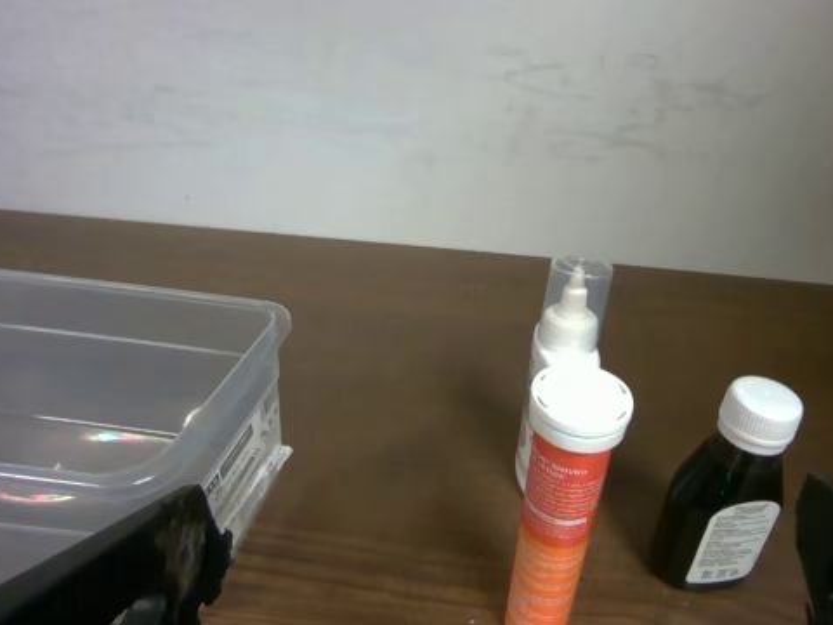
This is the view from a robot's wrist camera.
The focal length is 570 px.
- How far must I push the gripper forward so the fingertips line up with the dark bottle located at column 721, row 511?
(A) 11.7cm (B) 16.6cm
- A
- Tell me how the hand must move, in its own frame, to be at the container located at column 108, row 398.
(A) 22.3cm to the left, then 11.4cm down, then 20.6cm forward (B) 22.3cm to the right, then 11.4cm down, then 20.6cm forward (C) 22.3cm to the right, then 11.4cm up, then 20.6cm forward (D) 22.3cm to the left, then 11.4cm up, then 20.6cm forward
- A
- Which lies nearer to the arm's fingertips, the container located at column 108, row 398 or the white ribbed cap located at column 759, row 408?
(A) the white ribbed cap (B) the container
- A
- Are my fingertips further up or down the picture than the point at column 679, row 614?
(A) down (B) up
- B
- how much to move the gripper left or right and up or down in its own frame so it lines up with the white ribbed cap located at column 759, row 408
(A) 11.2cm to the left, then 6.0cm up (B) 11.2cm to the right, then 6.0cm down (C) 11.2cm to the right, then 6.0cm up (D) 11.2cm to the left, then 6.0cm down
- B
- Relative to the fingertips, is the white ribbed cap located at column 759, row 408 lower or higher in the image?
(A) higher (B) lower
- A
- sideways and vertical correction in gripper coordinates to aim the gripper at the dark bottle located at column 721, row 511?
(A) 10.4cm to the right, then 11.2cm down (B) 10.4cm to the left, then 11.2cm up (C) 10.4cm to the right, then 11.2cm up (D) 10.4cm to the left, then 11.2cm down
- A
